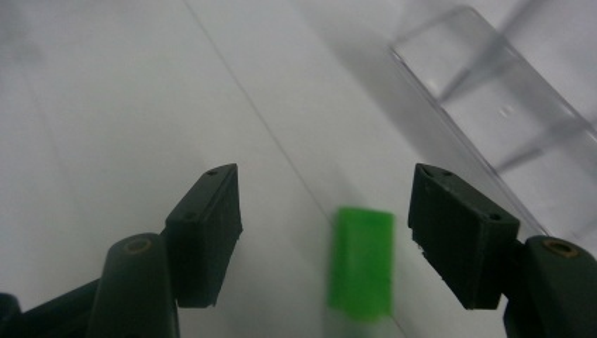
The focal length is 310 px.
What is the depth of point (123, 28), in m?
0.166
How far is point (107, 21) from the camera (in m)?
0.167
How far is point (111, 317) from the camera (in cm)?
4.8
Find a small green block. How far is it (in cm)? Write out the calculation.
Pixel: (361, 262)
Endpoints: (329, 263), (393, 265)
Apparent size = sqrt((393 - 329)**2 + (265 - 263)**2) = 64 px
Actual size ~ 2.4 cm
Depth = focal length * actual size / apparent size = 310 * 2.4 / 64 = 11.6 cm
